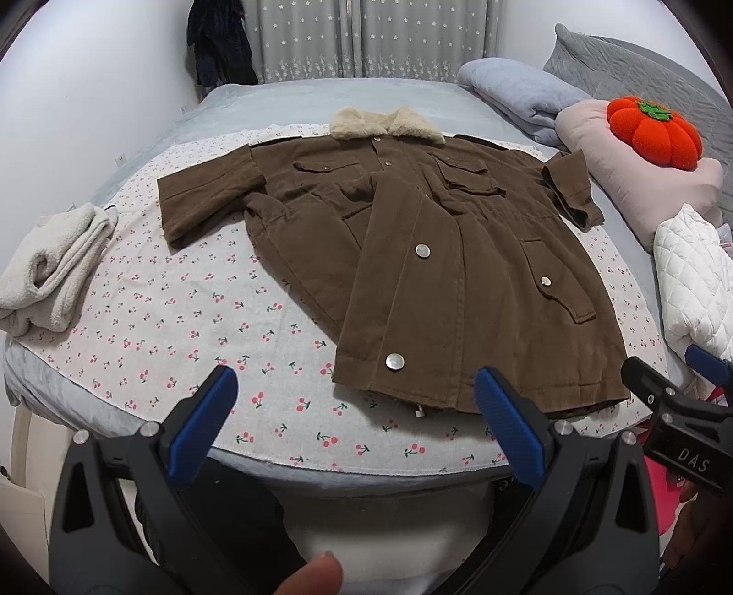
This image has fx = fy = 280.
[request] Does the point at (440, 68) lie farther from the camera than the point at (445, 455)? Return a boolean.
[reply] True
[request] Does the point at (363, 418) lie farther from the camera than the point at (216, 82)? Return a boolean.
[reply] False
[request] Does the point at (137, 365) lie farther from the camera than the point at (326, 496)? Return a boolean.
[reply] True
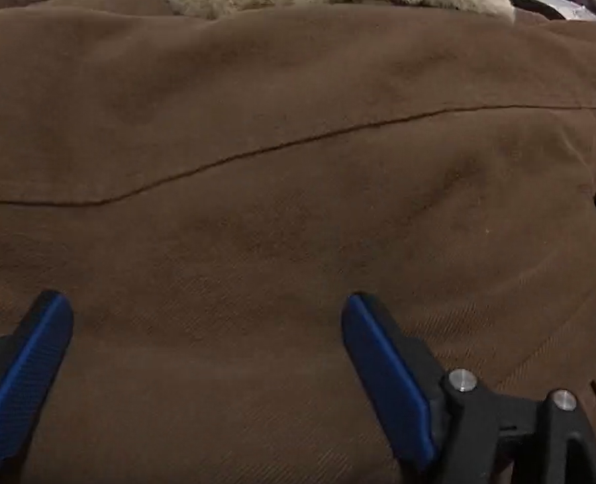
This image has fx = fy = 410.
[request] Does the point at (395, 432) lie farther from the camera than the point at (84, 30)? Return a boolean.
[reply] False
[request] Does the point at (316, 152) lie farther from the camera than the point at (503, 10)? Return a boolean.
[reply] False
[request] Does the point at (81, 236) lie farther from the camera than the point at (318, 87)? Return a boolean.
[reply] False
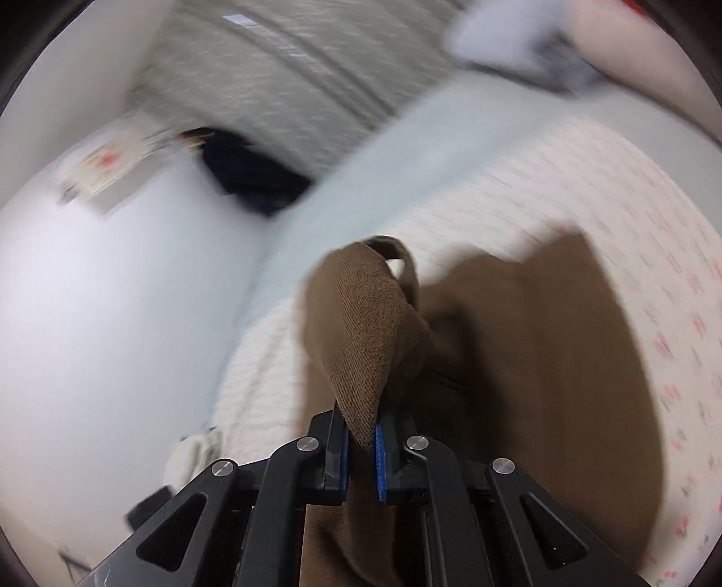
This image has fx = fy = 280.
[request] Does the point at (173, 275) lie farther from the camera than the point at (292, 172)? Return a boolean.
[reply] False
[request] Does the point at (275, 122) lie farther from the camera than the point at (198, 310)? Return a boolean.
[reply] True
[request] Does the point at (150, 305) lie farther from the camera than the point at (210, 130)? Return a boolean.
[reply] False
